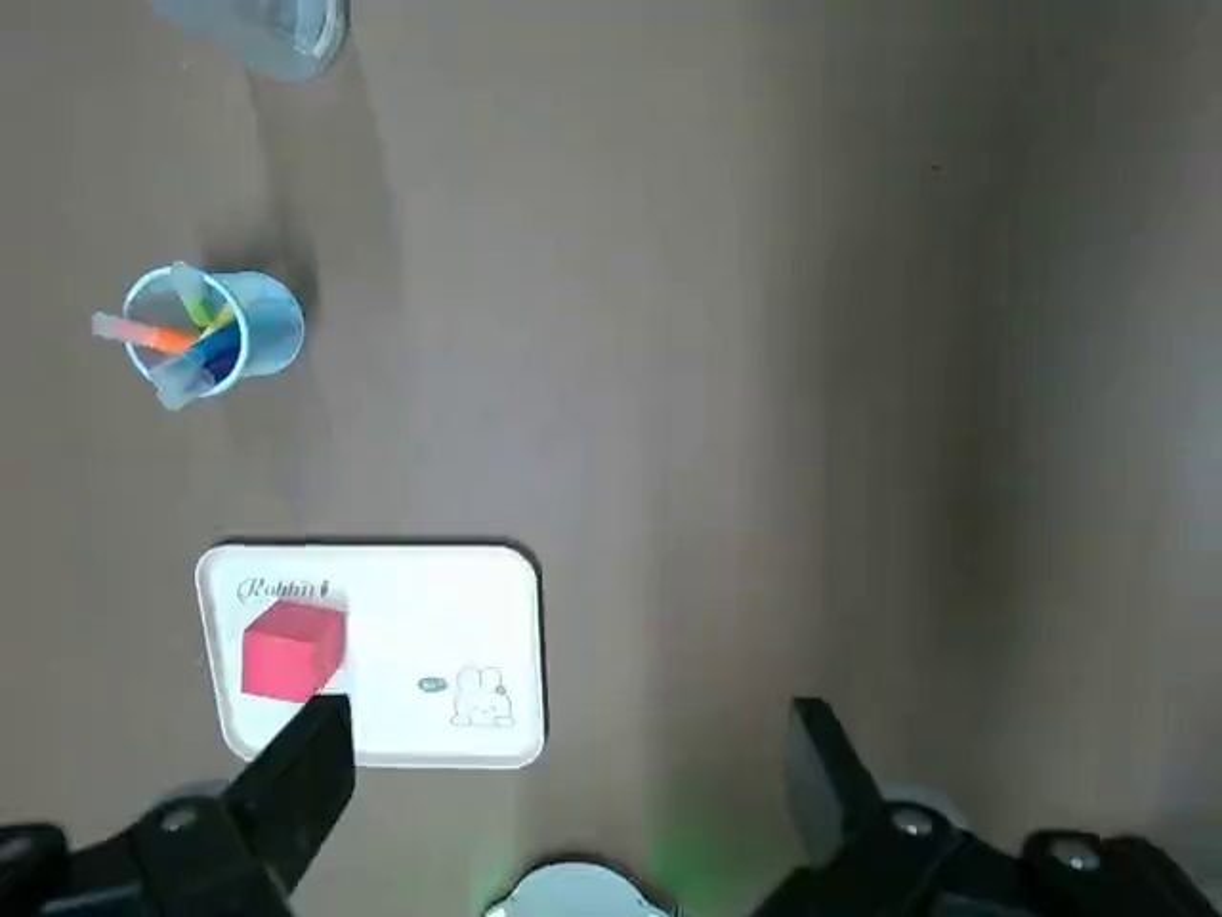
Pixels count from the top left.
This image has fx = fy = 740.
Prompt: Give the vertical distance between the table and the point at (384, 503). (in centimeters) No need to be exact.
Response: around 0 centimetres

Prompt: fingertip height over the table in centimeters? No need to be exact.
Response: around 46 centimetres

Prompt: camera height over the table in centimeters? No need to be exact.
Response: around 60 centimetres

